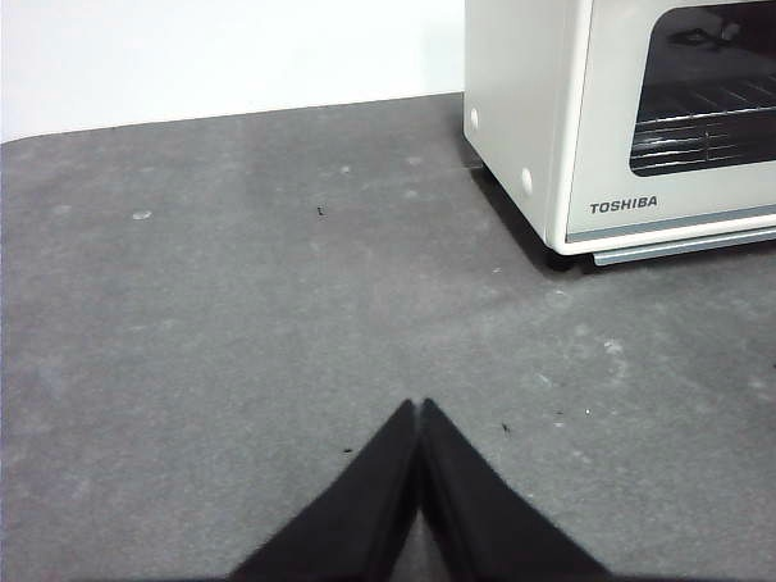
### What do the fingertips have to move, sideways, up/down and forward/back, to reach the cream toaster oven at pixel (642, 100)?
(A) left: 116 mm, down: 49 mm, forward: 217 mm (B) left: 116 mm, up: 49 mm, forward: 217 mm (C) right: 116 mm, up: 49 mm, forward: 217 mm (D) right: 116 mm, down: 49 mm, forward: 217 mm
C

